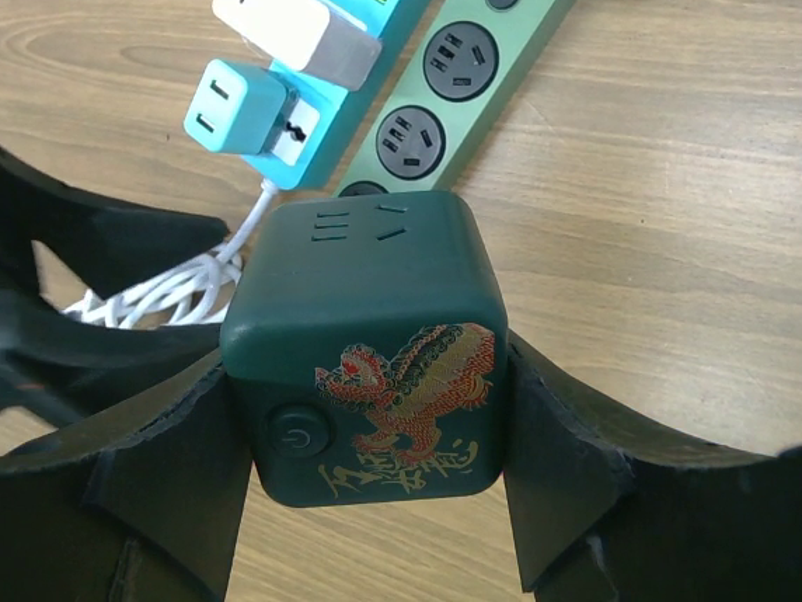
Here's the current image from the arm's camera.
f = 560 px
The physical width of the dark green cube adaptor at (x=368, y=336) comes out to 2.2 in.
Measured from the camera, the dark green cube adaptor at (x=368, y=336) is 4.1 in away.
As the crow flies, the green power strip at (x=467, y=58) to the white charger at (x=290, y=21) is 3.2 in.
